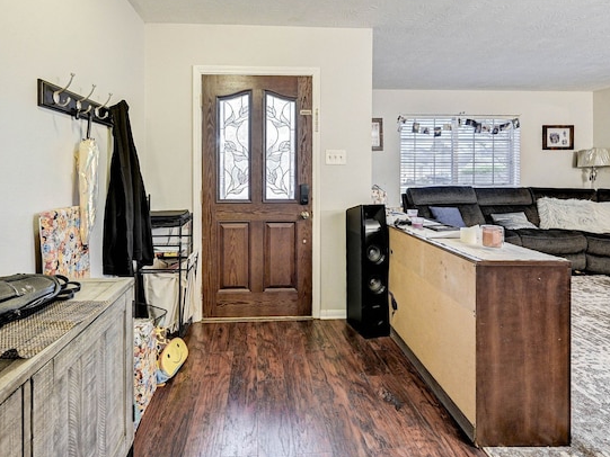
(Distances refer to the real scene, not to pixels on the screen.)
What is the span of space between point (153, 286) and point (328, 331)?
131 cm

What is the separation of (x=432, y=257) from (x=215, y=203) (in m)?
1.86

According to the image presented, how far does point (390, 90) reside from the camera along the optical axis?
5917mm

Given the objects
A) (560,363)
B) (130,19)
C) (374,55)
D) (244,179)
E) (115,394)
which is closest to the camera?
(115,394)

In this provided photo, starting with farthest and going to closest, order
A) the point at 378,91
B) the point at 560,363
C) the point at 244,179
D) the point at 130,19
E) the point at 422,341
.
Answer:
the point at 378,91, the point at 244,179, the point at 130,19, the point at 422,341, the point at 560,363

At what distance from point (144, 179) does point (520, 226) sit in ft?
14.1

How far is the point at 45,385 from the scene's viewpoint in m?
0.99

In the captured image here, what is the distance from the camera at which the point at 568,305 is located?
1861 mm

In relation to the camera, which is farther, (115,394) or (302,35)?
(302,35)

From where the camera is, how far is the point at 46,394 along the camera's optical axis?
0.99 m

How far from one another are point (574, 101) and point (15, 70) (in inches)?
262

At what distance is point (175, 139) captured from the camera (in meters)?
3.54

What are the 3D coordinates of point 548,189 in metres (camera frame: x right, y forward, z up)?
(3.14, 5.89, 0.50)

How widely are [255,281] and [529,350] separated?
2.23m

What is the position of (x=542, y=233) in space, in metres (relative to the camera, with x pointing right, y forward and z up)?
(2.72, 5.23, -0.06)

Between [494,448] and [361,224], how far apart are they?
5.53ft

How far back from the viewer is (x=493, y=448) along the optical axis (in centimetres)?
189

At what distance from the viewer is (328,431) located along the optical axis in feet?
6.62

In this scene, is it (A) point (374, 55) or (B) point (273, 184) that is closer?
(B) point (273, 184)

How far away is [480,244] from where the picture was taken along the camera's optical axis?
2220mm

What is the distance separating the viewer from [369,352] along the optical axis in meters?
2.97

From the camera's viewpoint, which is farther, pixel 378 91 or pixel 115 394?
pixel 378 91

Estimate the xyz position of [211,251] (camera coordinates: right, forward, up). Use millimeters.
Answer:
(-753, 3618, -185)
